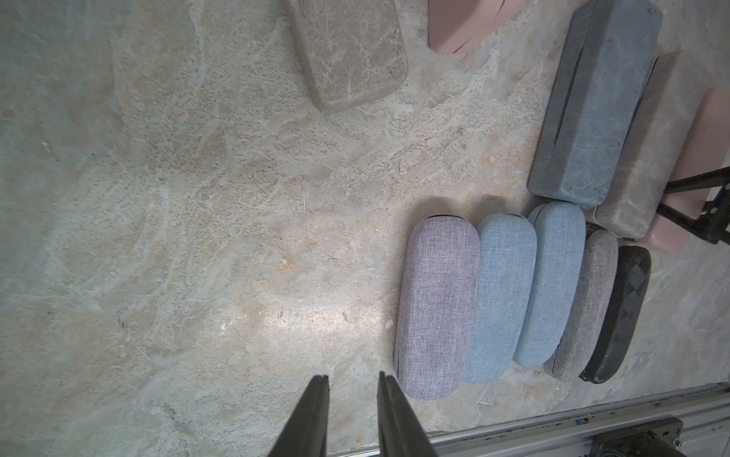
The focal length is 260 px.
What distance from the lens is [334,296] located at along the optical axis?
0.221m

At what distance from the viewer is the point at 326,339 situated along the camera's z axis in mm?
227

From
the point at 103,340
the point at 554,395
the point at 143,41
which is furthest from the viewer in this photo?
the point at 554,395

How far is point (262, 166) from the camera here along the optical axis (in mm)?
187

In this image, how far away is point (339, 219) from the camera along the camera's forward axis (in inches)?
8.28

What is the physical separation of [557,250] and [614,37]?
17.2 centimetres

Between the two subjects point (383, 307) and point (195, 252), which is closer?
point (195, 252)

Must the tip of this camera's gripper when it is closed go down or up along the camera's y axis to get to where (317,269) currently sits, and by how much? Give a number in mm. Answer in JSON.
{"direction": "up", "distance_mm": 28}

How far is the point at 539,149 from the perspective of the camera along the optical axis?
0.816ft

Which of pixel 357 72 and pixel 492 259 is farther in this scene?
pixel 492 259

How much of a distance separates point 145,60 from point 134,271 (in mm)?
127

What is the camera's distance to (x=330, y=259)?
0.214 m

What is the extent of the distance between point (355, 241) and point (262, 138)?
103mm

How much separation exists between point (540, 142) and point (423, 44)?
146mm

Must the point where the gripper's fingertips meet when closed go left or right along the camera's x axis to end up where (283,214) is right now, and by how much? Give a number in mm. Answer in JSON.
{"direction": "left", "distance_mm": 55}

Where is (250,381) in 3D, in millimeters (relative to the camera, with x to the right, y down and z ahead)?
(-87, 111, 213)

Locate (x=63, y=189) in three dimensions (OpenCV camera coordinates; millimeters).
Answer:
(-180, -30, 157)

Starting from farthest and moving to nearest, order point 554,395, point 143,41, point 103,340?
point 554,395 > point 103,340 > point 143,41

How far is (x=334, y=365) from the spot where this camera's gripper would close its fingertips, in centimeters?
14.9

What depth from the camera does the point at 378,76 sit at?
0.165 m

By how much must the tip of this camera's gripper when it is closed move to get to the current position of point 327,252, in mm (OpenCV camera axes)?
(-23, -41, 117)

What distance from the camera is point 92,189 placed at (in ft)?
0.529

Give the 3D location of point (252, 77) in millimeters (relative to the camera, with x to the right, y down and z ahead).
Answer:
(-70, -104, 175)

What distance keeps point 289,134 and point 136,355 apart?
7.36 inches

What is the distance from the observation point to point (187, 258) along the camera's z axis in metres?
0.184

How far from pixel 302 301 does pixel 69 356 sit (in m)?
0.158

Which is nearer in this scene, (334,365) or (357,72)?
(357,72)
